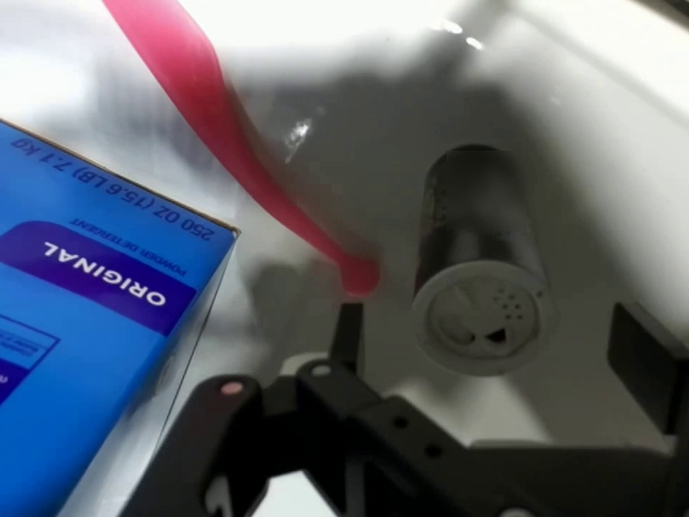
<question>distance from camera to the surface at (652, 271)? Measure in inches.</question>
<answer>Approx. 9.1 in.</answer>
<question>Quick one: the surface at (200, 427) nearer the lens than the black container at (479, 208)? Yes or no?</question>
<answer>Yes.</answer>
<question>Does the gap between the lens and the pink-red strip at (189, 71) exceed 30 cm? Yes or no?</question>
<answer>No.</answer>
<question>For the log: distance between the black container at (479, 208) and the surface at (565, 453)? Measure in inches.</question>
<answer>Approx. 3.5 in.</answer>
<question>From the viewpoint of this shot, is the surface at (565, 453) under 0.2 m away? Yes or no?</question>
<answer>Yes.</answer>
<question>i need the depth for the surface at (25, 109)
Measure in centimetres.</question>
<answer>Approx. 23.2 cm.</answer>
